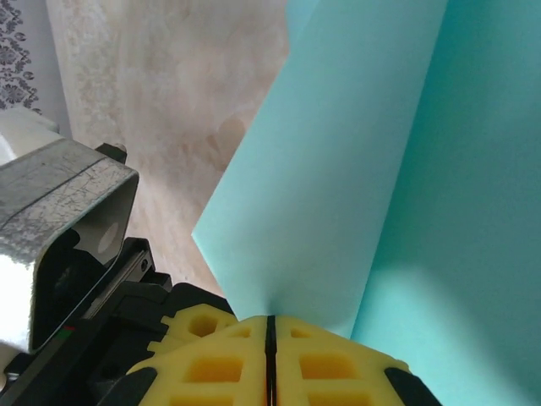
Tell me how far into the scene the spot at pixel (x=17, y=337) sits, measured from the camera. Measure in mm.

Depth: 88 millimetres.

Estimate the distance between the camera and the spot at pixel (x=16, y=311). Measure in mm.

Somewhere near 83 millimetres.

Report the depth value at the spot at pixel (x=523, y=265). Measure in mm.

I'd estimate 78 millimetres.

